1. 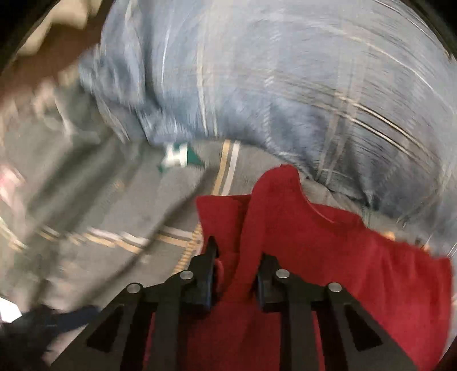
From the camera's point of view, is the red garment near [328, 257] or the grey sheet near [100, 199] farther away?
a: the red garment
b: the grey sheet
b

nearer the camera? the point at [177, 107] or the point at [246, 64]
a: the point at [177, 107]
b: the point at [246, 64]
b

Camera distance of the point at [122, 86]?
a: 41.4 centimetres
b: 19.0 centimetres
b

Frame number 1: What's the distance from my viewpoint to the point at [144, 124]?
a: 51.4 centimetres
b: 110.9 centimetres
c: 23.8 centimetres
c

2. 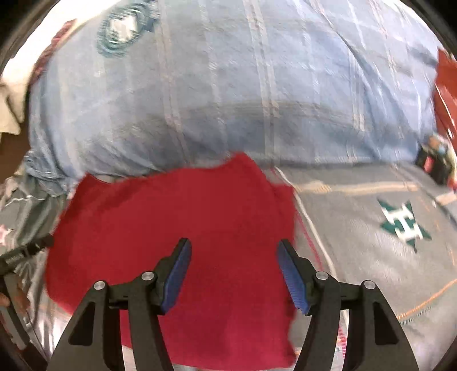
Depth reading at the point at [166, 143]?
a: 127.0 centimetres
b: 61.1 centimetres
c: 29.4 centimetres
c

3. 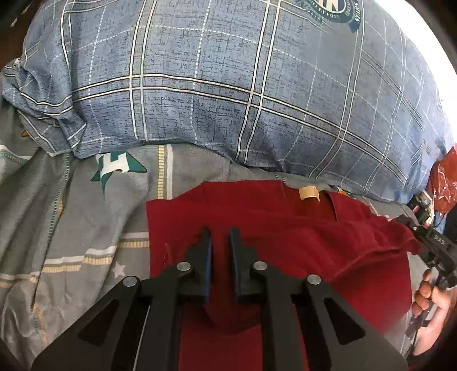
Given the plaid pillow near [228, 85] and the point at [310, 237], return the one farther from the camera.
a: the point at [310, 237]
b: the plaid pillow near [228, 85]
b

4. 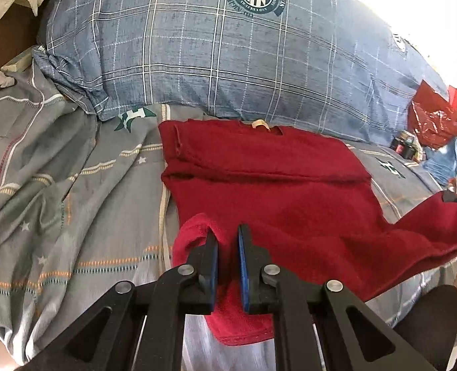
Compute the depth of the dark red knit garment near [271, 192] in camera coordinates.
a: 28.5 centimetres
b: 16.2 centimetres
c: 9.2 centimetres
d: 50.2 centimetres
a

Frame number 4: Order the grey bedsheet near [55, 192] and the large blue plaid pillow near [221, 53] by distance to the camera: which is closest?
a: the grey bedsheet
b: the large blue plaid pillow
a

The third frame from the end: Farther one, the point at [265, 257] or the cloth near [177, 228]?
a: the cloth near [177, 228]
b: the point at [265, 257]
a

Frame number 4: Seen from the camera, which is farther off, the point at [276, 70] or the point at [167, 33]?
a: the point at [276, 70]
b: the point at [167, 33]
a

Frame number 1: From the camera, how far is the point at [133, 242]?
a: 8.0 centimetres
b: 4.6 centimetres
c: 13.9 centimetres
c

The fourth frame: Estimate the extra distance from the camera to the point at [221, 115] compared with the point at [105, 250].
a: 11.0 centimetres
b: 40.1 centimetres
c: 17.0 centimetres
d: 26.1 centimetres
d

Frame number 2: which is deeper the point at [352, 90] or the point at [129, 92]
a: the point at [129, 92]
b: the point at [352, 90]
a

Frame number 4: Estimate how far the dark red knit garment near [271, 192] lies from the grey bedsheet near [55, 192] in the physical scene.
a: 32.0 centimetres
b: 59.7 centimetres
a

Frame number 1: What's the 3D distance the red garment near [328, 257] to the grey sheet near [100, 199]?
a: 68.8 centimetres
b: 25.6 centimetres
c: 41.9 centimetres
b

